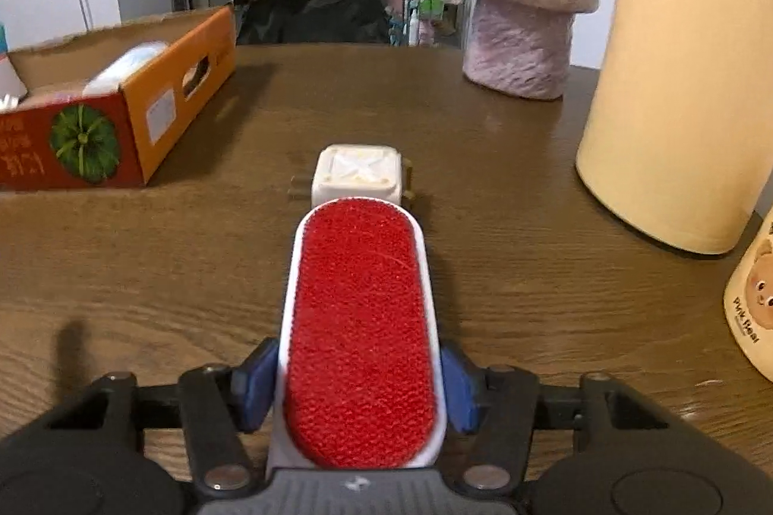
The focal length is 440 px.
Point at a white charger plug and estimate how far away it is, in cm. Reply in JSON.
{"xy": [358, 174], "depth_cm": 21.8}
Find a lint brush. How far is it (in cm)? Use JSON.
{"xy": [361, 320], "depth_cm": 13.6}
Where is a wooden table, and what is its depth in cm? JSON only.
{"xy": [180, 267], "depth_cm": 21.4}
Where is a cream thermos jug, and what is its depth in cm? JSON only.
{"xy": [703, 53], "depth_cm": 16.0}
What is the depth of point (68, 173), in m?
0.26
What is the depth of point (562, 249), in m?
0.23
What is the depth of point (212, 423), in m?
0.07
